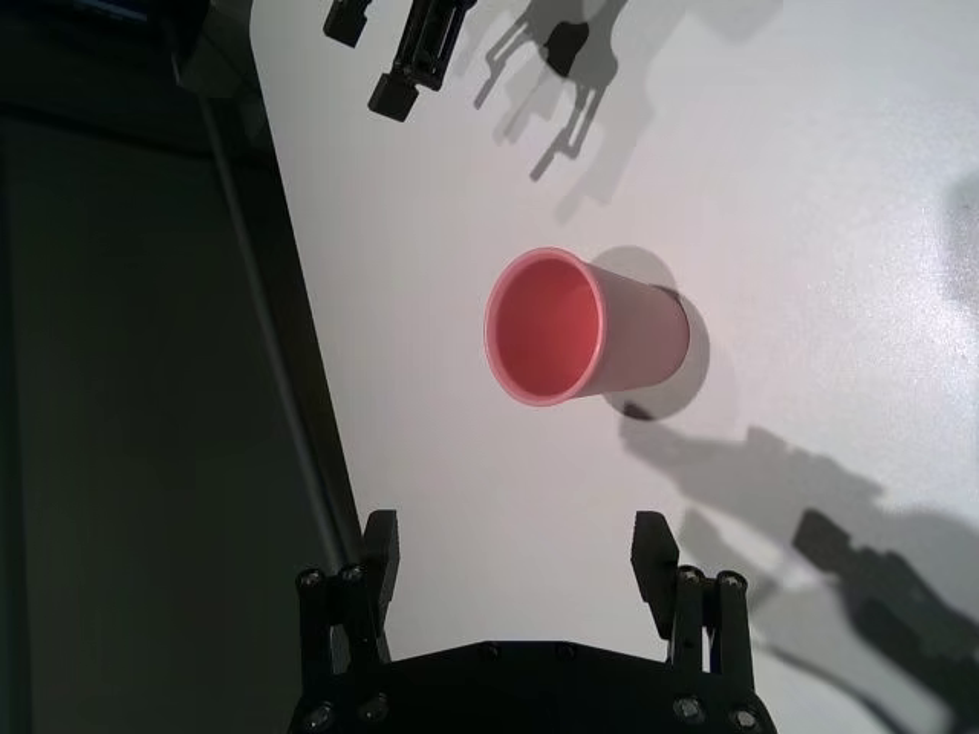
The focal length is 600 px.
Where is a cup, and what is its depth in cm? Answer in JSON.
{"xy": [575, 329], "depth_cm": 30.4}
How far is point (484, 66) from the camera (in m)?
0.407
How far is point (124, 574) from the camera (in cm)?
77.9
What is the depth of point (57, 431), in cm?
83.2
